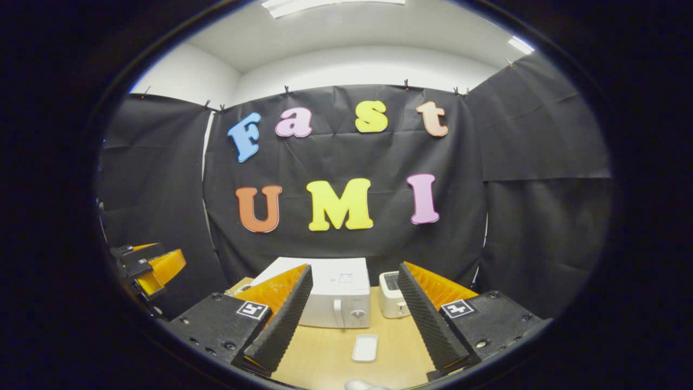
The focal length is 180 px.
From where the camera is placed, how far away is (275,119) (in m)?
0.917

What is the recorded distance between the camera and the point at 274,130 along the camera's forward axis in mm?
920

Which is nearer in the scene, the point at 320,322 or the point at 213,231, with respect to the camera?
the point at 320,322

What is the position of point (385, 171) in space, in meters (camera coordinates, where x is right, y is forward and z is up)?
(0.202, 0.933, 0.178)

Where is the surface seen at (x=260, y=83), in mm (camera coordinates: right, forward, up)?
(-669, 867, 984)

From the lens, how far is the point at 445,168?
87.1 centimetres

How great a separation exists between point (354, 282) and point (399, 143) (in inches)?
32.74

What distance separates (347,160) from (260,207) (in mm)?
587

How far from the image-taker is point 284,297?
0.283 ft

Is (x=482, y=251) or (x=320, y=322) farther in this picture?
(x=482, y=251)

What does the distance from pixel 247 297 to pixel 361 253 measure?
0.927m

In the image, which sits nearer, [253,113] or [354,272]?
[354,272]

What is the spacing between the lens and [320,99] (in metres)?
0.915

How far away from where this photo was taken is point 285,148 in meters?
0.934

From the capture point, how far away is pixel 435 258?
912mm

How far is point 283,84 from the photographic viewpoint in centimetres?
94.0

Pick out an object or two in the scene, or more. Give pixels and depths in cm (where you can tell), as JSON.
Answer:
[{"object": "food tray", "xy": [364, 348]}, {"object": "microwave", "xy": [325, 295], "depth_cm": 45.7}]

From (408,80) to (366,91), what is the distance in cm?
34.6
